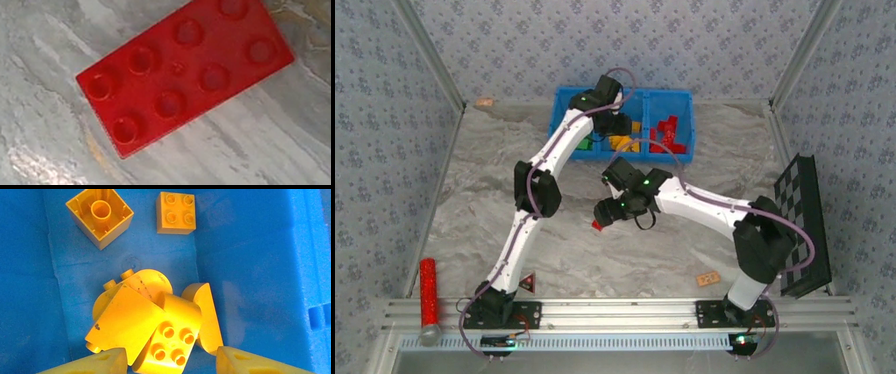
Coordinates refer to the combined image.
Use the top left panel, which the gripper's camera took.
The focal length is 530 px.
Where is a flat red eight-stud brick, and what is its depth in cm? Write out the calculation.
Location: (185, 61)
Edges: (97, 115), (269, 14)
Size in the image = √((269 - 97)² + (115 - 14)²) = 199 px
Physical size ≈ 6.3 cm
Depth = focal length · physical size / size in the image = 530 · 6.3 / 199 = 16.8 cm
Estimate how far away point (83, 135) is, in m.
0.195
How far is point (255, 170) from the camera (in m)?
0.179
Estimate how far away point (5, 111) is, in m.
0.203
